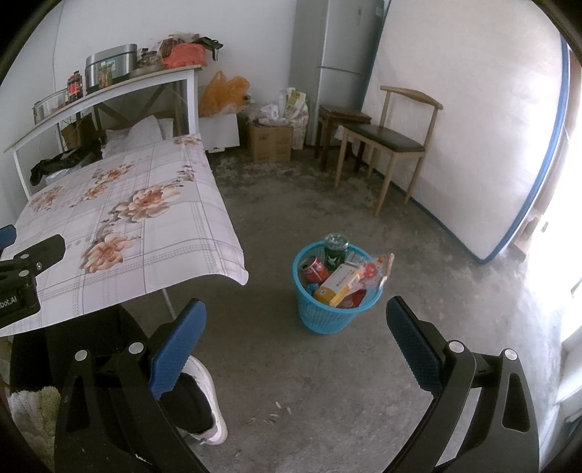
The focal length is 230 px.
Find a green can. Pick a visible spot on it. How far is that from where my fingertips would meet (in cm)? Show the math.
Where the fingertips would meet: pixel (298, 301), depth: about 12.9 cm
Green can: pixel (335, 251), depth: about 60.2 cm
Forward = object depth - fingertip depth = 60.2 - 12.9 = 47.3 cm
Right of the fingertips: about 10.4 cm
Down from the fingertips: about -0.4 cm
Distance = sqrt(forward^2 + right^2 + down^2) = sqrt(47.3^2 + 10.4^2 + (-0.4)^2) = 48.4 cm
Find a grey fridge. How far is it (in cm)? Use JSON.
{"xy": [338, 55], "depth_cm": 128.5}
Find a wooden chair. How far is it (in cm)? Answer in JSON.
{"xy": [389, 142], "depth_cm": 95.0}
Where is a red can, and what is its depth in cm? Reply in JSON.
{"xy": [315, 269], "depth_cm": 57.9}
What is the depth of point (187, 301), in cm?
68.7
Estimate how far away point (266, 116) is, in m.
1.406
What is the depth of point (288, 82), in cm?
180.7
